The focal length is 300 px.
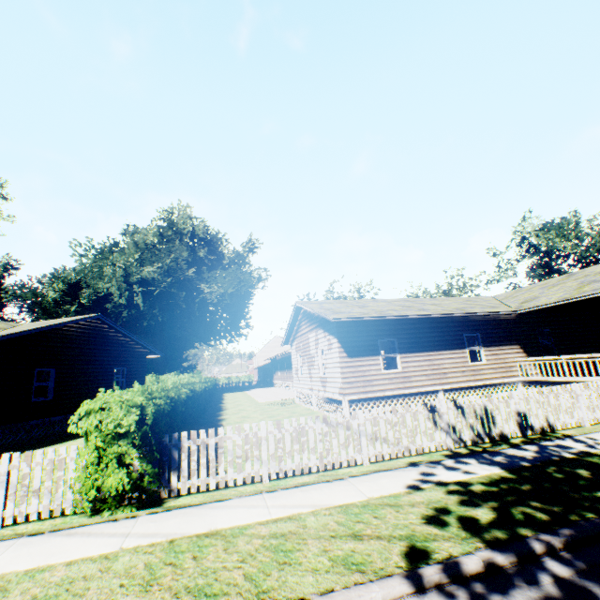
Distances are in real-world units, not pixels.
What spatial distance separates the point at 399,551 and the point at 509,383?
51.5ft

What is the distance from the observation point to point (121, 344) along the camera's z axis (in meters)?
20.5

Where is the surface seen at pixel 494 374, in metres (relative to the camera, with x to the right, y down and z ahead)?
(10.19, 3.91, 15.72)

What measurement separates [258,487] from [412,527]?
3529 millimetres

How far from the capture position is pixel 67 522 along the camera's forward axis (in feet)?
18.5

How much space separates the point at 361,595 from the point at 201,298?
41.4 m

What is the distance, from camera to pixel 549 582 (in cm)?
323

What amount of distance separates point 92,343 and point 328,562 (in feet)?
64.3

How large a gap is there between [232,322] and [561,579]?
45009mm

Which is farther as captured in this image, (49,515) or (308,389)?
(308,389)

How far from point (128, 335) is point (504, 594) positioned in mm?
22358

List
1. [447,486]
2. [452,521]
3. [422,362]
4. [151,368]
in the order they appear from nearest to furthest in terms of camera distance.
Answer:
[452,521] < [447,486] < [422,362] < [151,368]

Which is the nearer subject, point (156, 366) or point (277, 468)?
point (277, 468)

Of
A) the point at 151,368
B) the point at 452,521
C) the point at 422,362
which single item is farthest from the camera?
the point at 151,368

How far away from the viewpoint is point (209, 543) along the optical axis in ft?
14.2

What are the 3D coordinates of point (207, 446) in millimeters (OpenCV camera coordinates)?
(-3338, 5303, 10844)

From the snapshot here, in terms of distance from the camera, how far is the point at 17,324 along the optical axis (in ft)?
60.6

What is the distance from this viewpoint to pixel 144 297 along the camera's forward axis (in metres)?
37.1

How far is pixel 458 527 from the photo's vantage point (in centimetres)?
421

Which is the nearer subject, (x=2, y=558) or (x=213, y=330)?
(x=2, y=558)

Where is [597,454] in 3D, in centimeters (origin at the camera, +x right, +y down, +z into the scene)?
(653, 338, 658)

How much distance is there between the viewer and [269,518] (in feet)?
16.1

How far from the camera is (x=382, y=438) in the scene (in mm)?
7680
